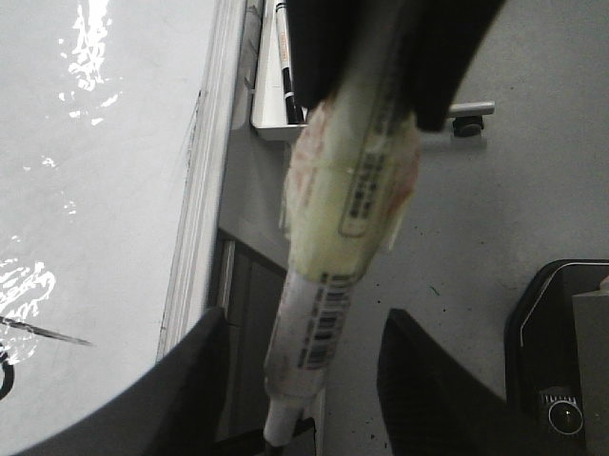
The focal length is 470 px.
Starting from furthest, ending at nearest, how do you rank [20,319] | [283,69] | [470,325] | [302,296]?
[470,325], [283,69], [20,319], [302,296]

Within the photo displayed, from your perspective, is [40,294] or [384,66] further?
[40,294]

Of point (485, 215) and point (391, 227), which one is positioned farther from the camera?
point (485, 215)

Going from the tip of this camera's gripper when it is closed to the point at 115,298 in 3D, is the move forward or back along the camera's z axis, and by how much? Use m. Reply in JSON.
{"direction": "forward", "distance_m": 0.105}

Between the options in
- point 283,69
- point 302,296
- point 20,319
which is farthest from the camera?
point 283,69

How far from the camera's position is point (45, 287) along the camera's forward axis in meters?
0.206

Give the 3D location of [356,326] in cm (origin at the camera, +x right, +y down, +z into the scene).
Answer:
(11.4, 26.3, 104.8)

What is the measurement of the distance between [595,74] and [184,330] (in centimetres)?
118.7

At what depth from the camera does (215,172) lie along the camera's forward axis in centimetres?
26.0

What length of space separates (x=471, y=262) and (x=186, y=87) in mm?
890

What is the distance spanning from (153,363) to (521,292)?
0.919m

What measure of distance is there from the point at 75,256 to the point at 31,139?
0.057 m

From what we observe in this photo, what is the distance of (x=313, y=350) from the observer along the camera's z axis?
0.101 m

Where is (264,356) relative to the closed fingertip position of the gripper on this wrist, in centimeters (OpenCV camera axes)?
(-4.0, 11.3, 34.8)

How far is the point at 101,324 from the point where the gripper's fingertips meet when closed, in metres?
0.137

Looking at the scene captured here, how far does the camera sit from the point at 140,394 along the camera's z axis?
0.247 feet

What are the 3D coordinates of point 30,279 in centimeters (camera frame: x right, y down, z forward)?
(-11.8, 3.0, 20.3)

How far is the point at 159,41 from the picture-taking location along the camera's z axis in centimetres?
26.3

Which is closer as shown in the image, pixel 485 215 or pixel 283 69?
pixel 283 69

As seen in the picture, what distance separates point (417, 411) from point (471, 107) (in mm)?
1061

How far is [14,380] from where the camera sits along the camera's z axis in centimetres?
19.3

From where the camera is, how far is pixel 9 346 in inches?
7.64

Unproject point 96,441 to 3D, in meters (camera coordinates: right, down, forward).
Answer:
(-0.028, 0.031, 0.063)

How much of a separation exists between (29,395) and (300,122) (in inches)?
12.00

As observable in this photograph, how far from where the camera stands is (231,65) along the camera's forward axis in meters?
0.283

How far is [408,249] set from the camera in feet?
3.520

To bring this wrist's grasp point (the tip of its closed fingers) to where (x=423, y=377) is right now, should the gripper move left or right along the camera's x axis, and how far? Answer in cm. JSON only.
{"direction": "right", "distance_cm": 2.1}
